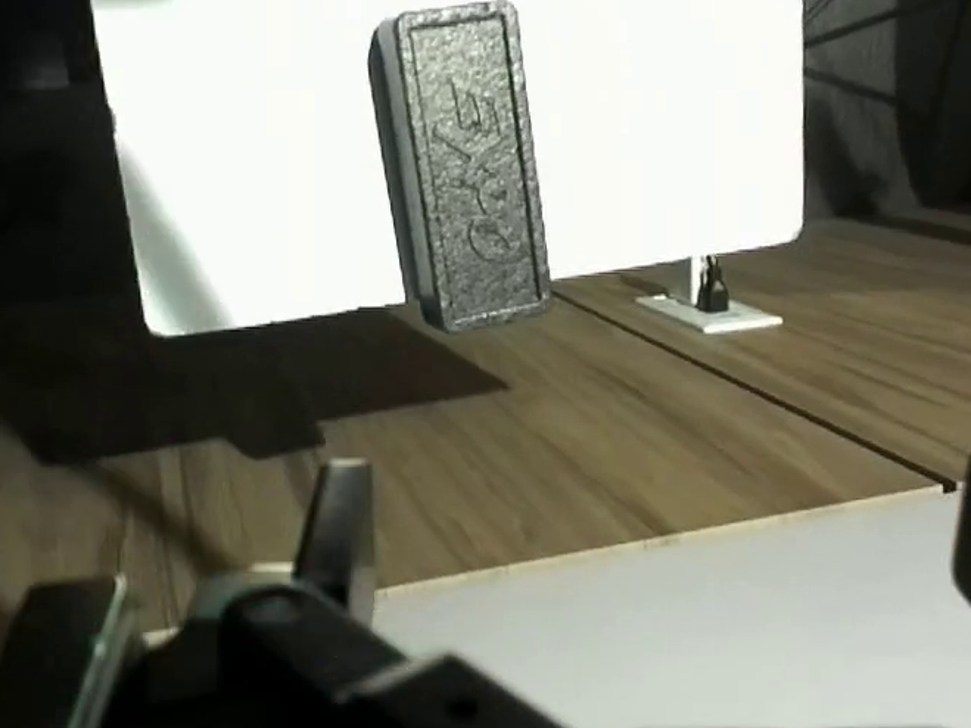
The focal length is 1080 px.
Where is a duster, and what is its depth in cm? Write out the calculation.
Position in the image: (470, 173)
Edges: (439, 8), (479, 326)
Apparent size = √((479 − 439)² + (326 − 8)²) = 321 px
Physical size ≈ 12.2 cm
Depth = focal length × physical size ÷ apparent size = 1080 × 12.2 ÷ 321 = 41.0 cm
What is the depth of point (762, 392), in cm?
79.2
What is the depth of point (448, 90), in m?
0.415
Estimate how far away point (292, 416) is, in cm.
79.9
